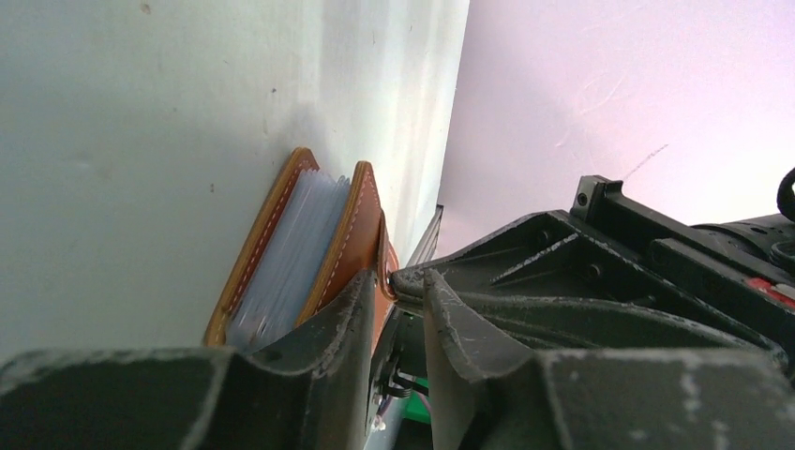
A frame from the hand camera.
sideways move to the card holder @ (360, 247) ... left: 1 centimeter
